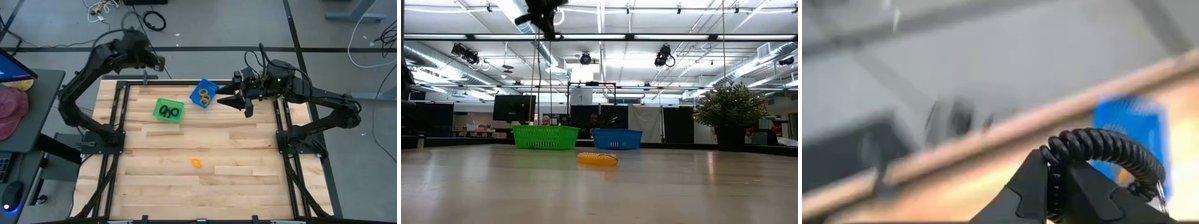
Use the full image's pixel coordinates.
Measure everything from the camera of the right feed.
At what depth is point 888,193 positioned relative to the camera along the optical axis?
0.436 metres

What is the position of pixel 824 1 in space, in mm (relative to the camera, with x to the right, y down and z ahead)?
(-955, -602, 1694)

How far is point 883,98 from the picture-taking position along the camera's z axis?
147.7 cm

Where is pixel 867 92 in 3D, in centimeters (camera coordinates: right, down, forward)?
(-63.5, -9.2, 148.6)

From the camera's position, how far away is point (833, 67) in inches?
60.59

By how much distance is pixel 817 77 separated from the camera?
151.1cm

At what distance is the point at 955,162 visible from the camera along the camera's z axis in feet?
1.545

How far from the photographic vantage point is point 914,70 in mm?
1551

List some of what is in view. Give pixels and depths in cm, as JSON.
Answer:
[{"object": "small black coiled spring keychain", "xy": [1106, 153], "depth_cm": 9.8}]

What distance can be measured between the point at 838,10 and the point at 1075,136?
1.924 meters

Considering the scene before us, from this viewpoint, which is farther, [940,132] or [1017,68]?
[1017,68]

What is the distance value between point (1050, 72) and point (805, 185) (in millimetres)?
1196

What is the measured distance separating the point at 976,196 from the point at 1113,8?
1.759m

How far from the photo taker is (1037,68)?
5.249 feet

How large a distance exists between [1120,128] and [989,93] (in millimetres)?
1065

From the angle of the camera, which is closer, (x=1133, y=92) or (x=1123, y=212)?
(x=1123, y=212)

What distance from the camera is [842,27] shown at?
1.650 metres

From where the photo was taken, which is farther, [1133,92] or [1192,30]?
[1192,30]
